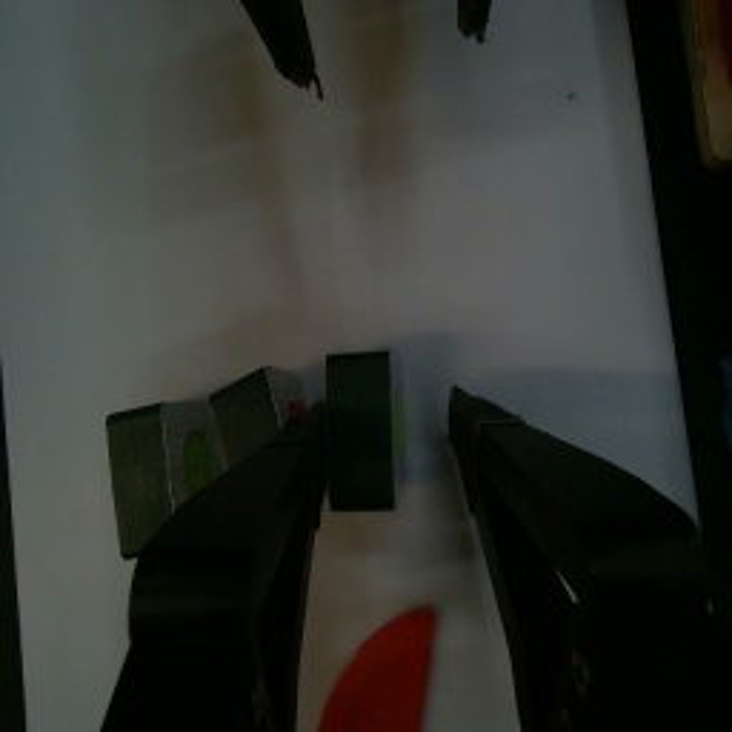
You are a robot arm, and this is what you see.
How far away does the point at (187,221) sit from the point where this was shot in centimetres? 18.1
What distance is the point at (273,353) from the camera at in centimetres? 17.4
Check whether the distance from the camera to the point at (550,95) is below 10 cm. No.
